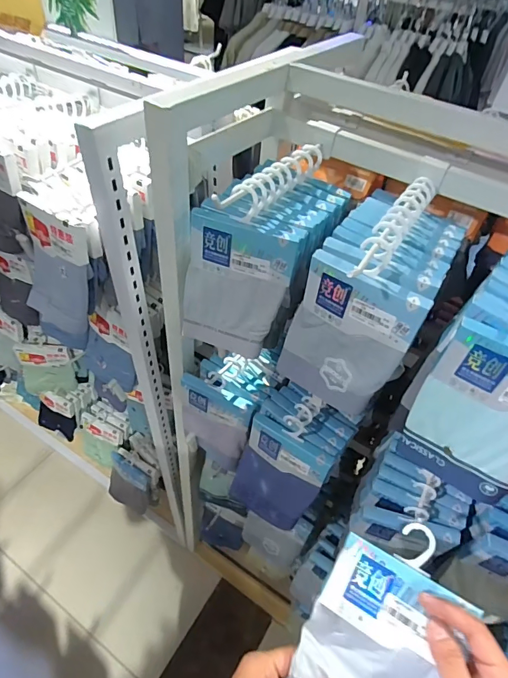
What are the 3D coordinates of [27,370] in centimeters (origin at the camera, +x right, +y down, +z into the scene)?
(-60.2, 8.5, 108.6)

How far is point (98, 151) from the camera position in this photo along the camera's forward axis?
451 millimetres

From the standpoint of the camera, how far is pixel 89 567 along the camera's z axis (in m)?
1.476

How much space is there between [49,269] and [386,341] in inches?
18.90

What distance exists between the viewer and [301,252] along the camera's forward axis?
0.456m

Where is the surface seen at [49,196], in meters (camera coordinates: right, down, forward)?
(-0.279, -0.194, 0.556)

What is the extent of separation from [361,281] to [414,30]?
1.741 m

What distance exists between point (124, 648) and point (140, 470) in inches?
26.13

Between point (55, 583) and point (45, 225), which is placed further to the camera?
point (55, 583)

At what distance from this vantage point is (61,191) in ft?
1.865

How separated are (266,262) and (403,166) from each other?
217mm

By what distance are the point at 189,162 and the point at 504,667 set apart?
53.5 cm

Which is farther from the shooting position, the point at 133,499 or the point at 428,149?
the point at 133,499

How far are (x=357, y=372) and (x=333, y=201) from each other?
216 mm

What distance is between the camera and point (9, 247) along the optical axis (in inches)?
26.03

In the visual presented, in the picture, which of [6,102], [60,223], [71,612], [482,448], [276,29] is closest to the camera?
[482,448]

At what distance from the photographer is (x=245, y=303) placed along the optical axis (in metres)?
0.491

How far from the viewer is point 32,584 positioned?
1426mm

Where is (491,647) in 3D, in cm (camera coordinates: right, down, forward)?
(19.0, 24.7, 32.7)

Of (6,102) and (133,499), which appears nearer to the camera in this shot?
(6,102)

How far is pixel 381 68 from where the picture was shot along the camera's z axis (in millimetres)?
1560

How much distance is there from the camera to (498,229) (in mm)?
559

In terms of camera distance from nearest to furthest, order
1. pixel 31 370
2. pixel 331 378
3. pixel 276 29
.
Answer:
pixel 331 378, pixel 31 370, pixel 276 29
